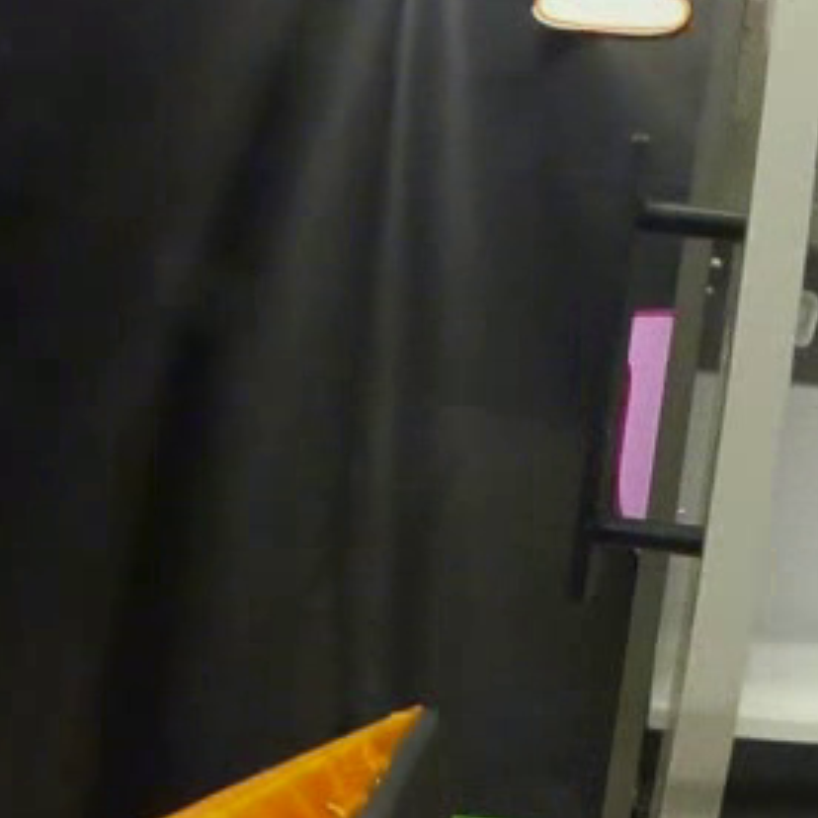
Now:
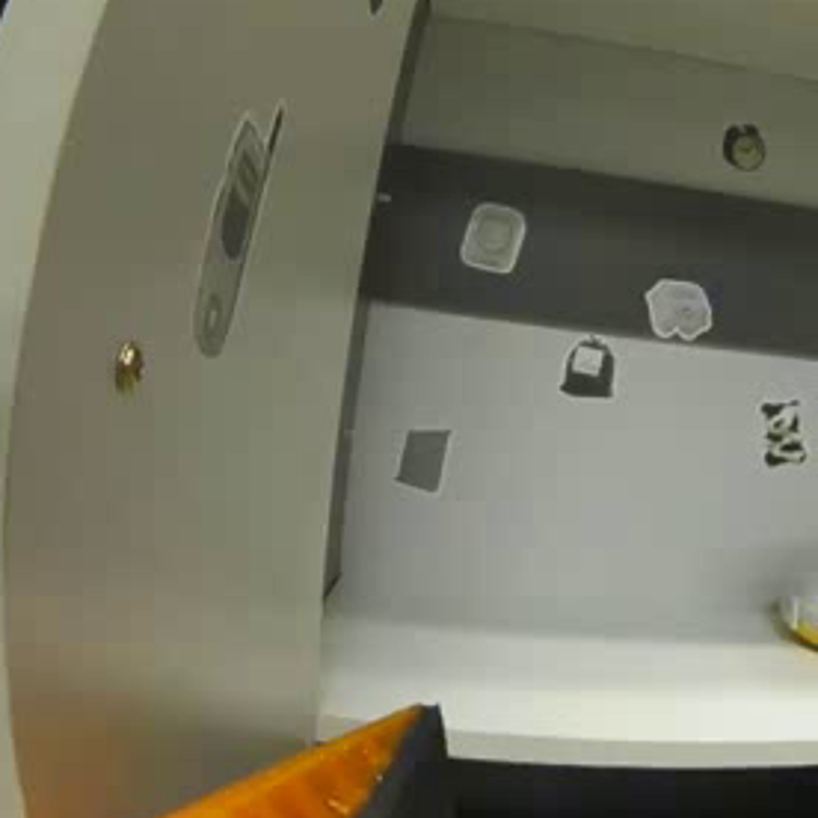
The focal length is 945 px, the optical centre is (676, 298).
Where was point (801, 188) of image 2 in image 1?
out of view
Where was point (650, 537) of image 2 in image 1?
out of view
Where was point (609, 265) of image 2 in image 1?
out of view
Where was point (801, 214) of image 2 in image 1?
out of view
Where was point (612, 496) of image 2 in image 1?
out of view
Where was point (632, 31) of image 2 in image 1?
out of view
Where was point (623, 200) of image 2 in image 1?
out of view
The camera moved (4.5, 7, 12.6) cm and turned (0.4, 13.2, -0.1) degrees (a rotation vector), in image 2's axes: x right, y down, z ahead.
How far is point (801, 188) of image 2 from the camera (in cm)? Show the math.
In image 1: out of view, so can't triangulate
Estimated depth ≈ 73.1 cm
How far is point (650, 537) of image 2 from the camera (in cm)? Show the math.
In image 1: out of view, so can't triangulate
Estimated depth ≈ 67.2 cm
